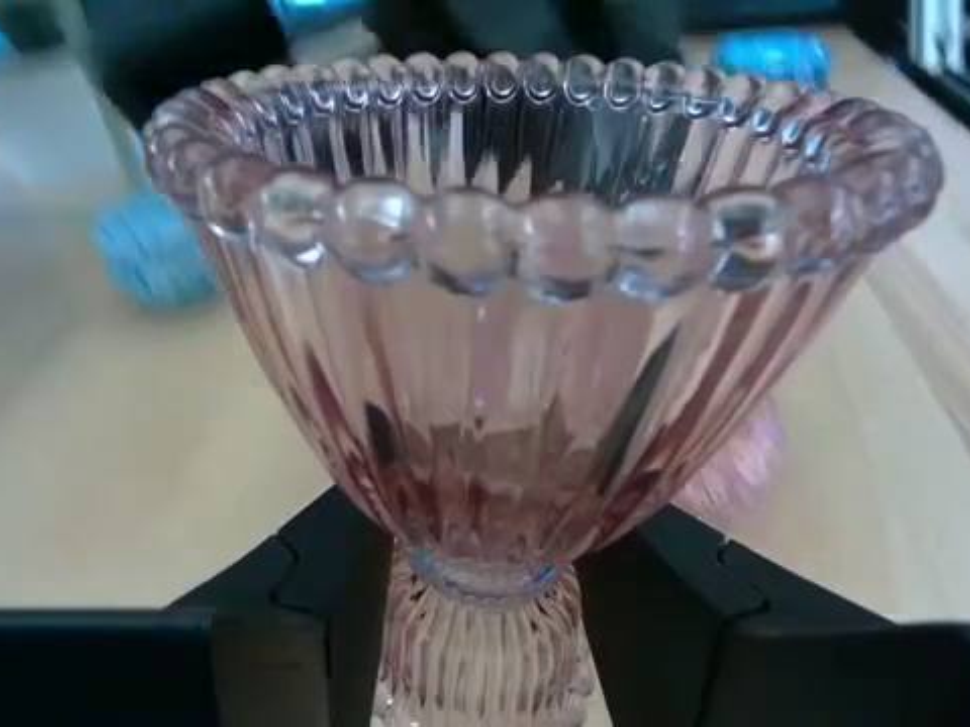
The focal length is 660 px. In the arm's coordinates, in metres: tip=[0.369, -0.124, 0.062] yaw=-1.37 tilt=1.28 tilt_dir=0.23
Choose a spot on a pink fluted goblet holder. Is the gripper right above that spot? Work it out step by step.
Pink fluted goblet holder: at (538, 245)
Going straight down, the gripper lands at: (484, 691)
Offset right in the image ≈ 0.005 m
Offset up in the image ≈ -0.032 m, ignoring height (the point only appears above the landing spot because of the viewpoint)
Image right, in the arm's axes = (cos(yaw), sin(yaw)) = (cos(-1.37), sin(-1.37)) = (0.199, -0.980)
Image up, in the arm's axes = (-sin(yaw), cos(yaw)) = (0.980, 0.199)
Move = offset right · image right + offset up · image up = 0.005 · (0.199, -0.980) + (-0.032) · (0.980, 0.199) = (-0.030, -0.011) m
New position = tip + move = (0.369, -0.124) + (-0.030, -0.011) = (0.339, -0.135) m
Distance to move = √((-0.030)² + (-0.011)²) = 0.032 m
Lined up (within 0.02 m)? 0.032 ≥ 0.02, so no
